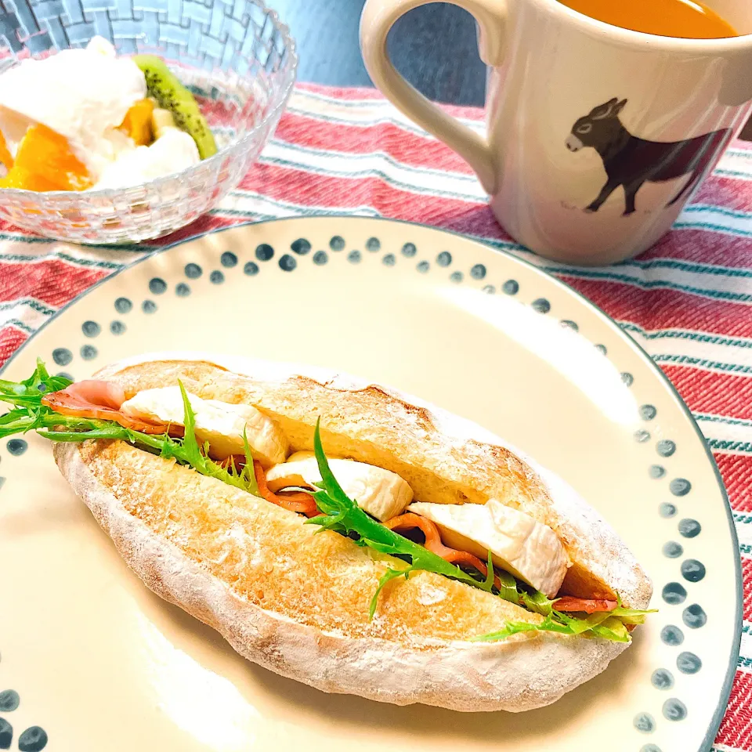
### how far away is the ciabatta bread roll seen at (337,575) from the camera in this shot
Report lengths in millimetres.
The camera is 271 millimetres from the ciabatta bread roll seen at (337,575).

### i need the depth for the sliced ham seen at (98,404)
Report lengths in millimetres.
I'd say 304 millimetres.

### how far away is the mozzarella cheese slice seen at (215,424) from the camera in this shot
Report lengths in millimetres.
The depth is 287 millimetres.

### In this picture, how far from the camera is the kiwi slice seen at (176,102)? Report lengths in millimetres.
Maybe 385 millimetres.

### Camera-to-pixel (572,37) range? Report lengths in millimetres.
I'd say 288 millimetres.

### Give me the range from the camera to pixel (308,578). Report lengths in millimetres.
Looks like 270 millimetres.

